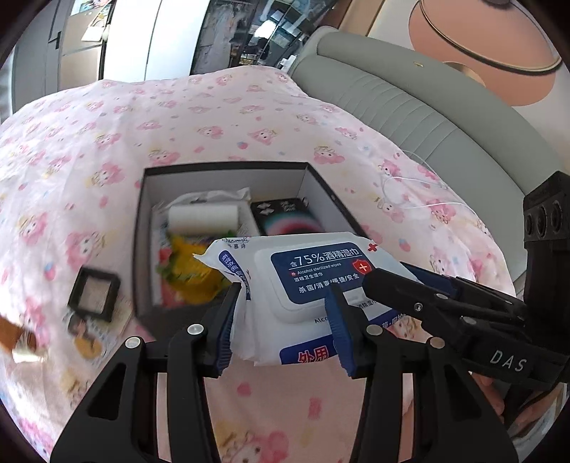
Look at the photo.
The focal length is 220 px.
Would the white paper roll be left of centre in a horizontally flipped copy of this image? No
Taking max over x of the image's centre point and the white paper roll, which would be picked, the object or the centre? The centre
